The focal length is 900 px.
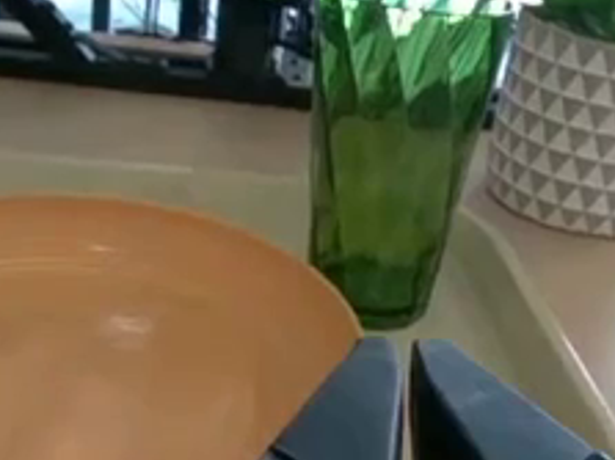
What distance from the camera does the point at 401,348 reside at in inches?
17.17

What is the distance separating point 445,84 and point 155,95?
1.307 ft

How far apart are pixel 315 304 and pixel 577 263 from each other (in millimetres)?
222

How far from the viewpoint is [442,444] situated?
0.09 m

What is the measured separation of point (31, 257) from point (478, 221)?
25.9 cm

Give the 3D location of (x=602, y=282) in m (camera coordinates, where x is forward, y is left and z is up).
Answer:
(0.530, -0.177, -0.031)

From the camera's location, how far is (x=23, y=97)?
2.291 ft

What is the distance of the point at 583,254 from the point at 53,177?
33.0 cm

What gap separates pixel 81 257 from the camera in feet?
1.45

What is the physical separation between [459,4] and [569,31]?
0.491ft

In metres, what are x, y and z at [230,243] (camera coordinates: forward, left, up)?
(0.438, 0.037, -0.007)

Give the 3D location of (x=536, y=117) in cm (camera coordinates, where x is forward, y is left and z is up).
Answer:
(58.0, -15.0, 7.4)

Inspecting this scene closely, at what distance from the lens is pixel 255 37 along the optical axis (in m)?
0.73

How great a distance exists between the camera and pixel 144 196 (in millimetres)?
541

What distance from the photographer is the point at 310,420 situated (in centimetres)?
8.0

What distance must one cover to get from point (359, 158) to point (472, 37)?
0.07 metres

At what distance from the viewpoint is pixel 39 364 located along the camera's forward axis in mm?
383

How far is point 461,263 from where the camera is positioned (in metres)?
0.53

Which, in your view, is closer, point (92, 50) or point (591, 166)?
point (591, 166)
